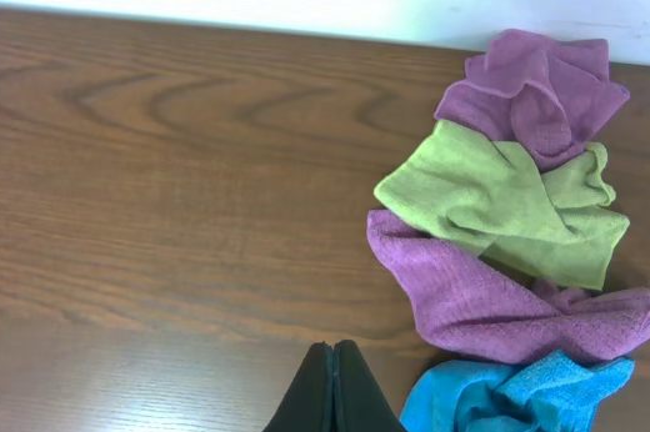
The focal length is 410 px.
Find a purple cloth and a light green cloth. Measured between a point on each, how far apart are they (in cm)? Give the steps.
Purple cloth: pixel (494, 320), depth ≈ 38.2 cm
Light green cloth: pixel (469, 191), depth ≈ 41.1 cm
Difference in the image plane ≈ 12.5 cm
Depth difference = 41.1 - 38.2 = 2.9 cm
Straight-line distance = √(difference in the image plane² + depth difference²) = √(12.5² + 2.9²) = 12.8 cm
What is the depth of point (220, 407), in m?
0.41
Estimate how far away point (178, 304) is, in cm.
42.6
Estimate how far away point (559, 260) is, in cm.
42.8
